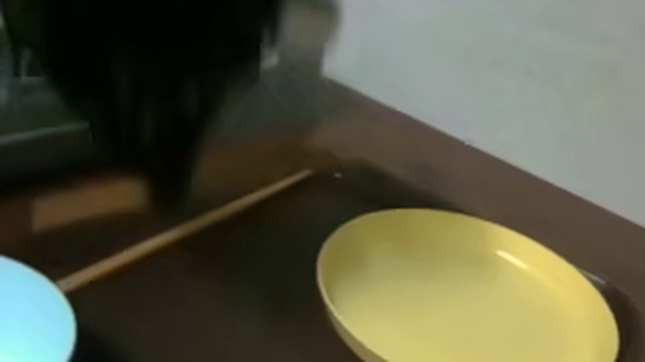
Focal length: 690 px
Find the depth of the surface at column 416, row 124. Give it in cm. 68.6 centimeters or so.
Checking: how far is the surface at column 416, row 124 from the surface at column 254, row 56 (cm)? Best guess: 40.1 centimeters.
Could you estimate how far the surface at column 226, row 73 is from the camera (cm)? Depth: 29.9 centimeters.
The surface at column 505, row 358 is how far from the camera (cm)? 37.4 centimeters from the camera.
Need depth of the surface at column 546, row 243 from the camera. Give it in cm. 51.2 centimeters from the camera.
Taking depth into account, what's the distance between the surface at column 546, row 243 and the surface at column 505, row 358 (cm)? Looks like 16.3 centimeters.
